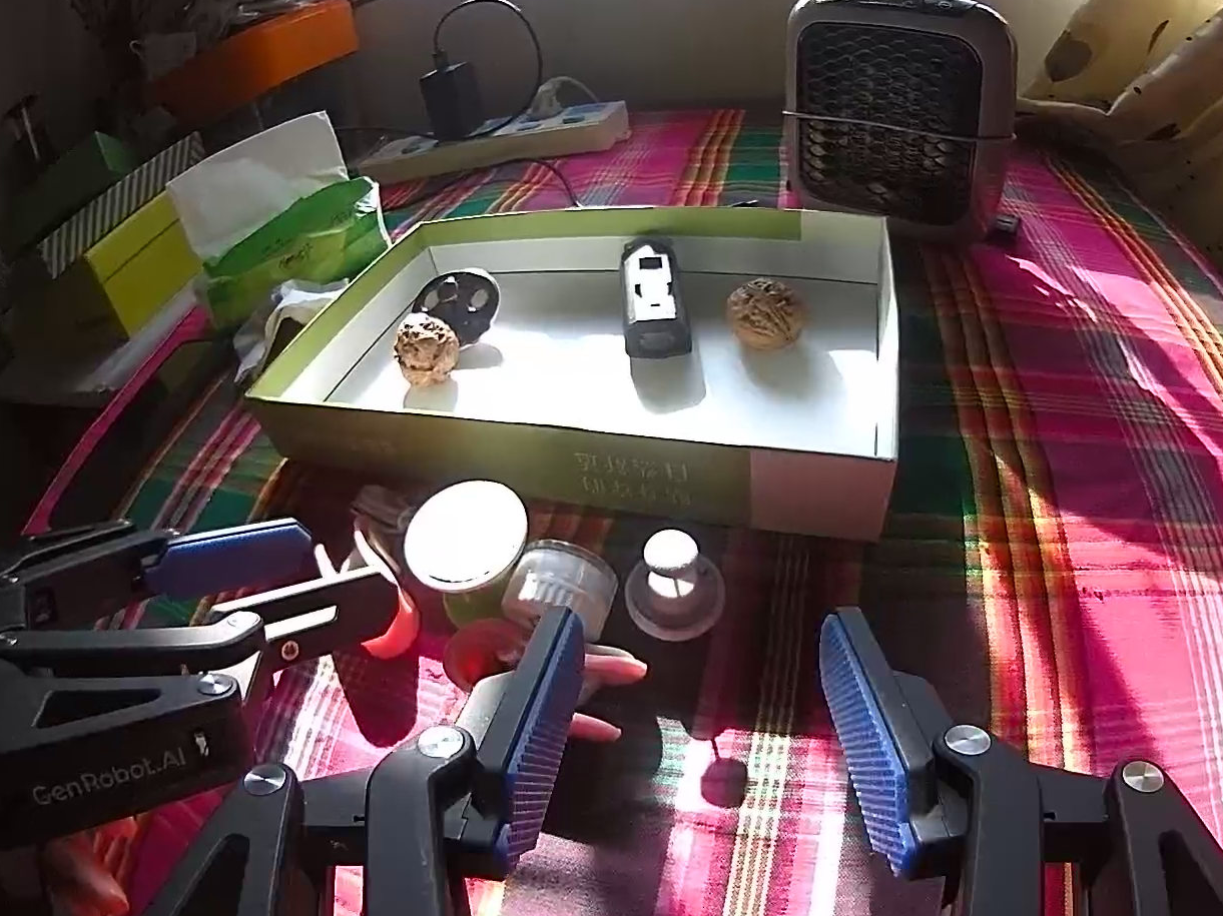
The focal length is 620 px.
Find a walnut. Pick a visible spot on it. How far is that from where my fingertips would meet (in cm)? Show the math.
Where the fingertips would meet: pixel (700, 637), depth ~ 12.9 cm
Walnut: pixel (764, 312), depth ~ 22.3 cm
Forward = object depth - fingertip depth = 22.3 - 12.9 = 9.4 cm
Right of the fingertips ~ 2.4 cm
Down from the fingertips ~ -9.4 cm
Distance = sqrt(forward**2 + right**2 + down**2) = sqrt(9.4**2 + 2.4**2 + (-9.4)**2) = 13.5 cm
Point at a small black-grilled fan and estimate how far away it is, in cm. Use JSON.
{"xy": [898, 91], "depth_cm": 23.8}
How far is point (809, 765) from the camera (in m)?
0.134
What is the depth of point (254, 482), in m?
0.219
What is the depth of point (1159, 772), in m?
0.061
